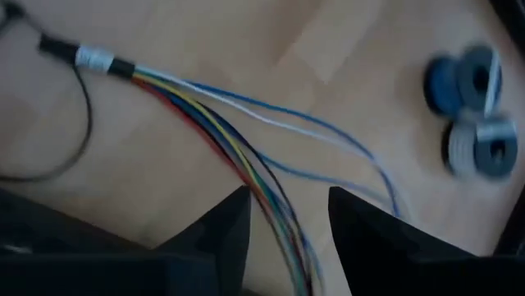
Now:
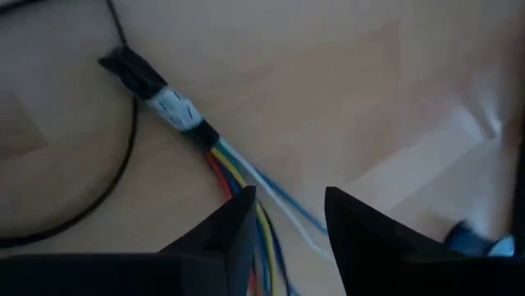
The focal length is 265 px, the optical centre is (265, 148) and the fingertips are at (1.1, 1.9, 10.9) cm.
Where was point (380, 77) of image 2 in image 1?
out of view
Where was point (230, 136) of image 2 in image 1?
[147, 62]
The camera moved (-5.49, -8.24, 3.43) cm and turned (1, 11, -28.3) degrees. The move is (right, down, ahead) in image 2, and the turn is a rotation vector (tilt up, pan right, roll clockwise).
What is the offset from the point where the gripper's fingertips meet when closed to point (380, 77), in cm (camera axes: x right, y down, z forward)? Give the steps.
Match in image 1: out of view, so can't triangulate
Estimated depth ≈ 15.9 cm
Right of the camera = (x - centre x) × depth / focal length = (380 - 265) × 15.9 / 265 = 6.9 cm
Down from the camera = (y - centre y) × depth / focal length = (77 - 148) × 15.9 / 265 = -4.3 cm
From the fingertips = (right, down, depth) - fingertips = (6.9, -4.3, 15.9) - (1.1, 1.9, 10.9) = (5.8, -6.2, 5.0) cm
Between the fingers? no
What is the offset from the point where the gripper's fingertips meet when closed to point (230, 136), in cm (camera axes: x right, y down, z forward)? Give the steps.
Match in image 1: (147, 62)
Lens distortion: small
Corrected for the turn = (147, 62) rotated by (-1, -11, 28.3) degrees = (145, -3)
Shift in y = -3 - 136 = -139 px
Pixels from centre = -3 - 148 = -151 px
Depth = (focal length × move down - pixels from centre × move ahead) / shift = (265 × (-8.24) - (-151) × 3.43) / (-139) = (-2183.6 - (-517.93)) / (-139) = -1665.67 / (-139) = 12.0 cm
Right of the camera = (x - centre x) × depth / focal length = (230 - 265) × 12.0 / 265 = -1.6 cm
Down from the camera = (y - centre y) × depth / focal length = (136 - 148) × 12.0 / 265 = -0.5 cm
From the fingertips = (right, down, depth) - fingertips = (-1.6, -0.5, 12.0) - (1.1, 1.9, 10.9) = (-2.7, -2.4, 1.1) cm
Between the fingers? no
